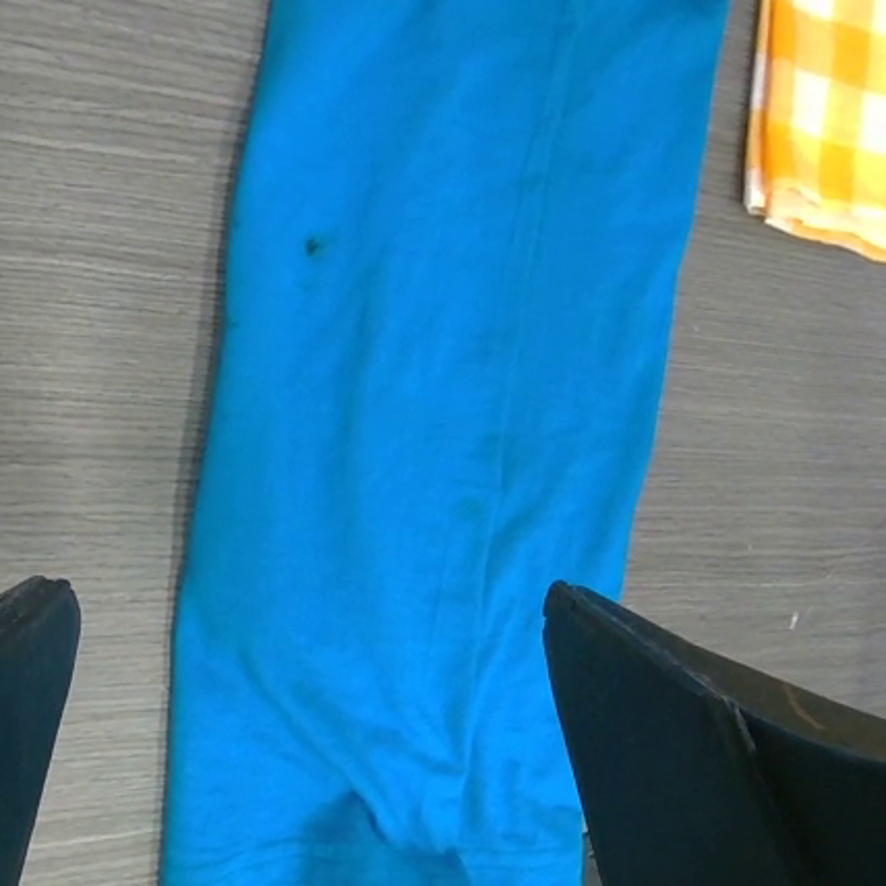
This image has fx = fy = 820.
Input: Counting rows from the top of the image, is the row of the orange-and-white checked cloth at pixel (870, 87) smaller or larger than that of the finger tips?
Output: smaller
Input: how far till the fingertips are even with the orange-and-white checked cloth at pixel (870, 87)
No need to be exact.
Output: about 30 cm
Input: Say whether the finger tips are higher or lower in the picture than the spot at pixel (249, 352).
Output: lower
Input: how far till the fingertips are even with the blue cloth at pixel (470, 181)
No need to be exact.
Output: about 20 cm
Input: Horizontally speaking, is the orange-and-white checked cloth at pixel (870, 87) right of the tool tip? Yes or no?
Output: yes
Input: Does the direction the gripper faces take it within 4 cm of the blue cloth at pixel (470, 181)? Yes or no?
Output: no
